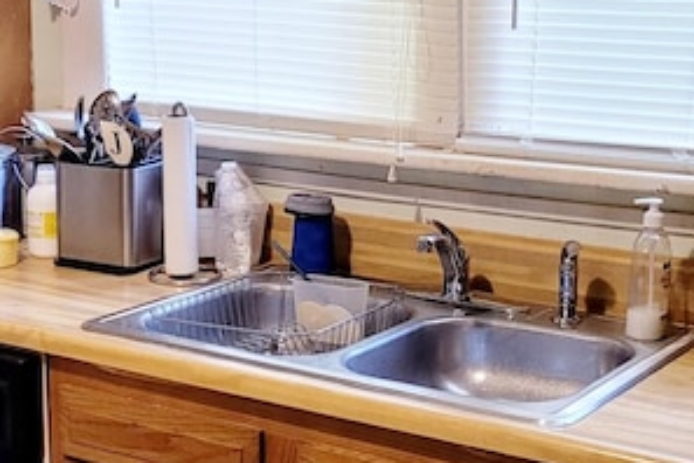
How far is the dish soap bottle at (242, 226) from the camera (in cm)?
275.8
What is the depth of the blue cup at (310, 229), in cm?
269.7
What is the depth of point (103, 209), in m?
2.77
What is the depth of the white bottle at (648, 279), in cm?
231.4
